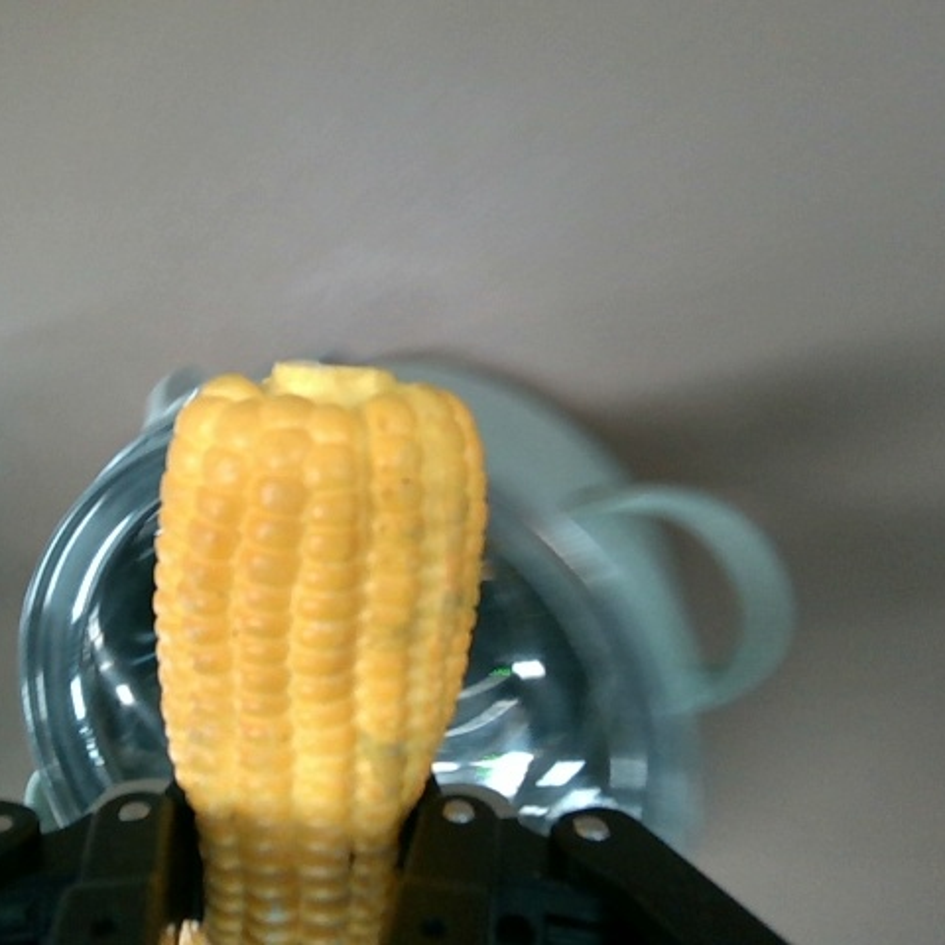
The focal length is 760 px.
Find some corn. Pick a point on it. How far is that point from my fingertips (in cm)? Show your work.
Where the fingertips would meet: pixel (321, 752), depth ≈ 16.4 cm
Corn: pixel (319, 540), depth ≈ 10.4 cm
Forward = object depth − fingertip depth = 10.4 − 16.4 = -6.0 cm
Right of the fingertips ≈ 0.4 cm
Down from the fingertips ≈ -5.1 cm
Straight-line distance = √(forward² + right² + down²) = √((-6.0)² + 0.4² + (-5.1)²) = 7.9 cm
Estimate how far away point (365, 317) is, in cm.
35.2
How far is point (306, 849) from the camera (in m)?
0.116
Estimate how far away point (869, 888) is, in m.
0.342
